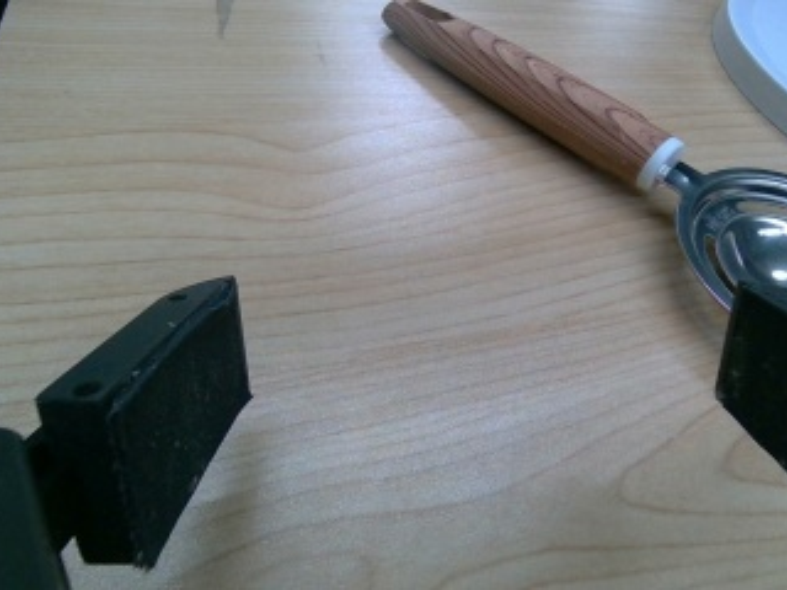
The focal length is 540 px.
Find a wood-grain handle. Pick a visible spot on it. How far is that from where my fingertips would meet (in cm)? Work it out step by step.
Where the fingertips would meet: pixel (473, 330), depth ~ 11.4 cm
Wood-grain handle: pixel (574, 114), depth ~ 16.6 cm
Ahead = object depth - fingertip depth = 16.6 - 11.4 = 5.2 cm
Right of the fingertips ~ 3.6 cm
Down from the fingertips ~ -6.4 cm
Total distance = sqrt(ahead**2 + right**2 + down**2) = sqrt(5.2**2 + 3.6**2 + (-6.4)**2) = 9.0 cm
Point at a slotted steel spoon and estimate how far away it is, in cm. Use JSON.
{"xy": [771, 229], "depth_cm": 15.4}
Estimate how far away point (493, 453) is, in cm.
11.5
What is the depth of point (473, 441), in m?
0.12
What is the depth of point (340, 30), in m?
0.21
